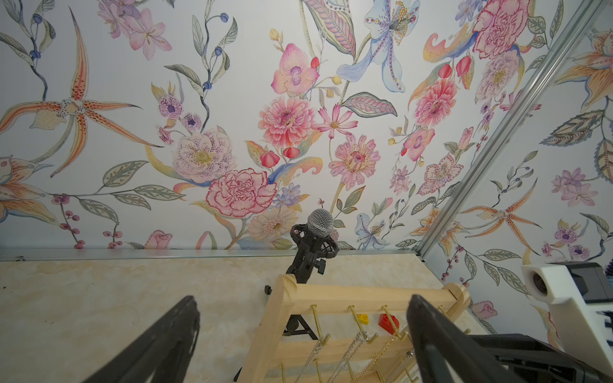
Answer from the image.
What is the Euclidean distance from the gripper fingertips to the jewelry display stand seen at [294, 299]?
a. 93 mm
b. 52 mm

a

